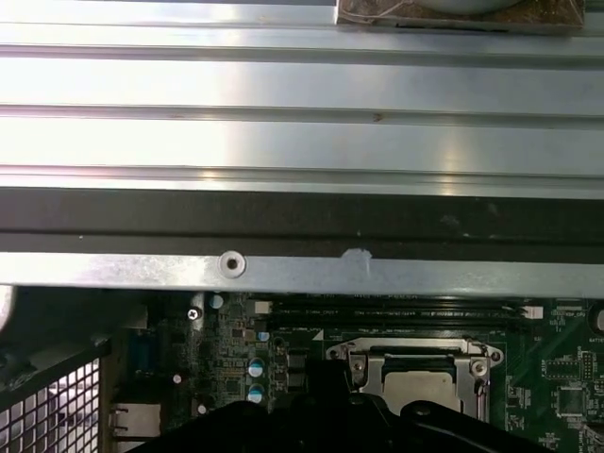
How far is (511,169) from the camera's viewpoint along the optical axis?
24.6cm

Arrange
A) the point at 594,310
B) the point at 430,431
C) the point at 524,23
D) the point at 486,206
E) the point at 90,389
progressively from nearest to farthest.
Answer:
the point at 486,206 → the point at 430,431 → the point at 90,389 → the point at 594,310 → the point at 524,23

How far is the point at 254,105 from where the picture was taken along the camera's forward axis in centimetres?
24.6

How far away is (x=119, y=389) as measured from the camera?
0.195 m

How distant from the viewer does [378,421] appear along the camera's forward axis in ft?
0.335

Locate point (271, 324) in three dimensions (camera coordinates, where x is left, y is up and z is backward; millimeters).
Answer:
(16, -53, -212)

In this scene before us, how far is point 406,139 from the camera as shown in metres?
0.249

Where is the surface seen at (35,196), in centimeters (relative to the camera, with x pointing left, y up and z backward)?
(4.9, 0.6, -6.9)

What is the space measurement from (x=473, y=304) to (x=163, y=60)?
247 millimetres

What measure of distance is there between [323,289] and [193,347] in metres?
0.171

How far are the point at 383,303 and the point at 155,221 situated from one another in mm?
171

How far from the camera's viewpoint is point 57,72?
24.5cm

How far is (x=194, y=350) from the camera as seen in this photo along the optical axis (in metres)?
0.216

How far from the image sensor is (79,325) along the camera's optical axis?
0.125 meters

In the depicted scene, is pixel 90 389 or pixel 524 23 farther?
pixel 524 23

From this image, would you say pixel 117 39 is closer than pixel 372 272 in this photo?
No

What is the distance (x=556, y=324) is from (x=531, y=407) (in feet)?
0.166

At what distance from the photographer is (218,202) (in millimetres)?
69

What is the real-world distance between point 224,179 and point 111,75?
10.2 cm

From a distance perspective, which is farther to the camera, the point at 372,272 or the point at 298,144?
the point at 298,144

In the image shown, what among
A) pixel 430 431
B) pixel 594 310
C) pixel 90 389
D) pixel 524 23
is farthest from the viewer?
pixel 524 23

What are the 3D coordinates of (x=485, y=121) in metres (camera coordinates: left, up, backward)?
(-0.124, 0.073, -0.248)
